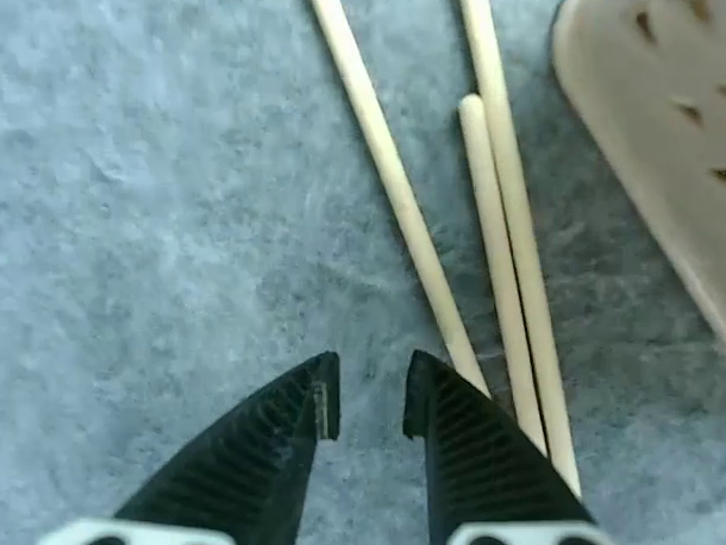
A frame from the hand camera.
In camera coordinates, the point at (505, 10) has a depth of 12.2 centimeters.
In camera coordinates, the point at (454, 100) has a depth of 12.5 centimeters.
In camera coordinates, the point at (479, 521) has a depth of 7.9 centimeters.
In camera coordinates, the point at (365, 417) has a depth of 13.9 centimeters.
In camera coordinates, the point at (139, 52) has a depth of 12.2 centimeters.
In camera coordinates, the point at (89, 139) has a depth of 12.5 centimeters.
